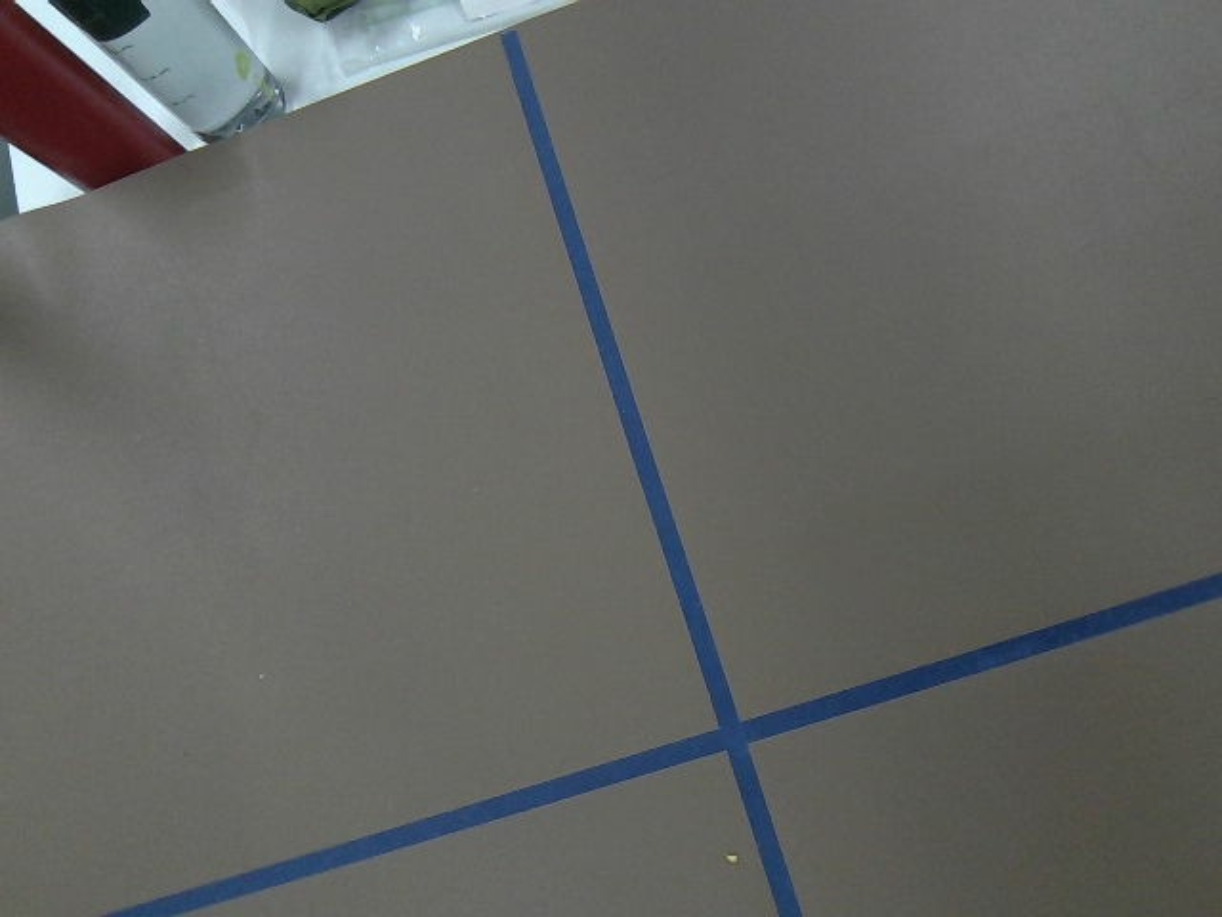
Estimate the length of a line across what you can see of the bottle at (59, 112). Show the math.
Actual size ≈ 5.8 cm
Opposite edges: (26, 151), (94, 73)
Size in pixels = √((94 − 26)² + (151 − 73)²) = 103 px
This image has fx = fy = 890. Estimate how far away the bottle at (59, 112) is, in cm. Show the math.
Depth = focal length × actual size ÷ size in pixels = 890 × 5.8 ÷ 103 = 50.1 cm
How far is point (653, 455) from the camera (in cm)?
44.0
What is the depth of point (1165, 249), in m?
0.423
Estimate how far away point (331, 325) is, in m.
0.478
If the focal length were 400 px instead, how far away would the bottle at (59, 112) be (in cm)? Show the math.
Depth = focal length × actual size ÷ size in pixels = 400 × 5.8 ÷ 103 = 22.5 cm
